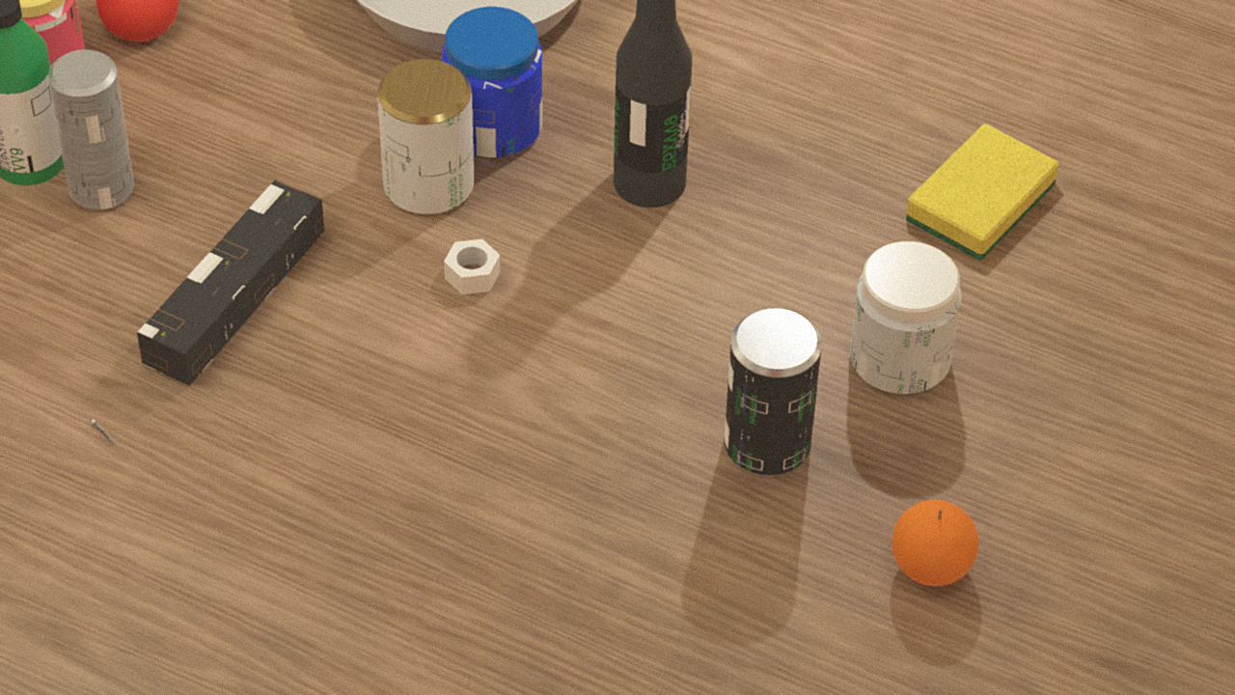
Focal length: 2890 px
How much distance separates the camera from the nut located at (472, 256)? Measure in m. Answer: 2.30 m
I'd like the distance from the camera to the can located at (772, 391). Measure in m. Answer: 2.09 m
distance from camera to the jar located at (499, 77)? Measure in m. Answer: 2.32 m
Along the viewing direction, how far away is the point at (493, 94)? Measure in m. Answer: 2.33 m
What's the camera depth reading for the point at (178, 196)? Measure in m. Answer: 2.35 m
